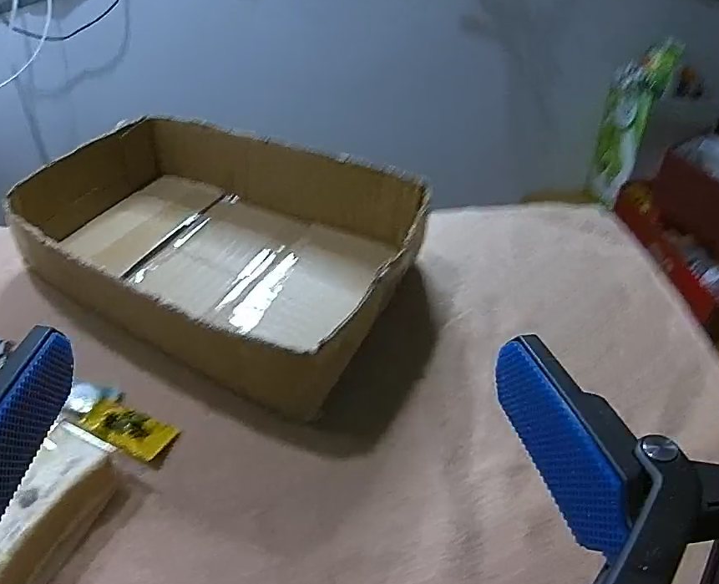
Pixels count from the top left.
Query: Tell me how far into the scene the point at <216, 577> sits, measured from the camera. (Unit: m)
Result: 0.201 m
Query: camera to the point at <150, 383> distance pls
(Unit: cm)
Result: 27.8 cm
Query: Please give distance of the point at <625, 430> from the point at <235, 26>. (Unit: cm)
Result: 71.4 cm
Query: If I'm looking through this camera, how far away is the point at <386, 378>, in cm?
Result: 29.6 cm
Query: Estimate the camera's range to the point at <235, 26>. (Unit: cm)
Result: 63.6 cm
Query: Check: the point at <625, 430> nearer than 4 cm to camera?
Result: no
